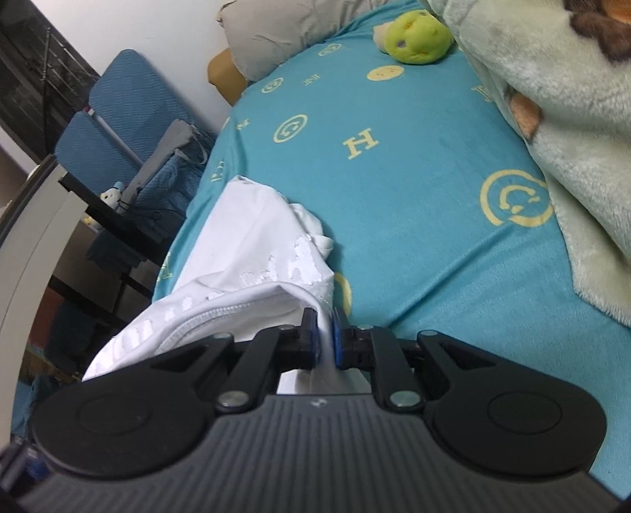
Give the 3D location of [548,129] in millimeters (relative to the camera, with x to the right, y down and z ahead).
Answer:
(149, -74, 136)

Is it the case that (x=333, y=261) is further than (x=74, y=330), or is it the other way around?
(x=74, y=330)

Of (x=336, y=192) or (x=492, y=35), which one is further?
(x=336, y=192)

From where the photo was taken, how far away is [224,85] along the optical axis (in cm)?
95.3

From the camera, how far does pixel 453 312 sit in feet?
0.596

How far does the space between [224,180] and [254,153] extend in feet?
0.244

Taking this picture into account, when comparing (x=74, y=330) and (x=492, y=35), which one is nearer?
(x=492, y=35)

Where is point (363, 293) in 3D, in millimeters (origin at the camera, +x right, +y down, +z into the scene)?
(35, 40, 232)

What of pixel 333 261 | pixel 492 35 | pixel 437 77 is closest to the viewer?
pixel 492 35

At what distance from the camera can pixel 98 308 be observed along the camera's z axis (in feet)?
3.706

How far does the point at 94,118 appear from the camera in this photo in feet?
3.402

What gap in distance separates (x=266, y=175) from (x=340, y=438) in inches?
17.08

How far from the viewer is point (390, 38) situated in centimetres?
42.8

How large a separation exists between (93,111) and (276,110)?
3.824 feet

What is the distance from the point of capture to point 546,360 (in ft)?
0.420

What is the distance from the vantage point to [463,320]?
0.174m

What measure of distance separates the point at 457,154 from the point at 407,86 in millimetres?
199

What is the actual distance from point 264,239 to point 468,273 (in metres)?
0.183

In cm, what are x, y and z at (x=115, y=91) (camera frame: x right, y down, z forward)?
(-91.6, -67.9, 94.1)

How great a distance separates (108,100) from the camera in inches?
37.61

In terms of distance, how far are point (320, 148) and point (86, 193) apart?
694mm

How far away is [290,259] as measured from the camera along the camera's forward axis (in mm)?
256

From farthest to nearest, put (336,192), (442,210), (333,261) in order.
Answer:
(336,192), (333,261), (442,210)
